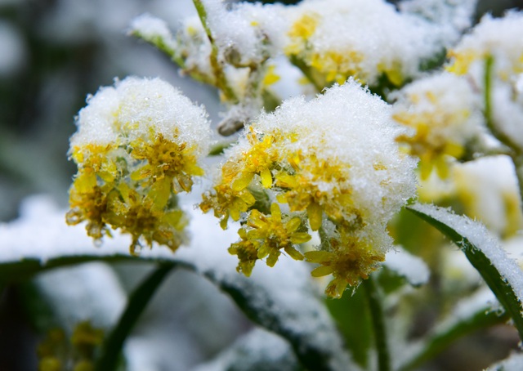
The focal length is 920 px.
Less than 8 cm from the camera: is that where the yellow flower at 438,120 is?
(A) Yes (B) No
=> (B) No
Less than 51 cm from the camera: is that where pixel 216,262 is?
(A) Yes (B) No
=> (A) Yes
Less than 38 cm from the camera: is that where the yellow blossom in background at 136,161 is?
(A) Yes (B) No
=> (A) Yes
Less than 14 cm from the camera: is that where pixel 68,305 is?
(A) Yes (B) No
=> (B) No
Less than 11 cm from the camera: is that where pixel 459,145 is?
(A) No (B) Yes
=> (A) No
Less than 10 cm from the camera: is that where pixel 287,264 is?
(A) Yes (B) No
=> (B) No
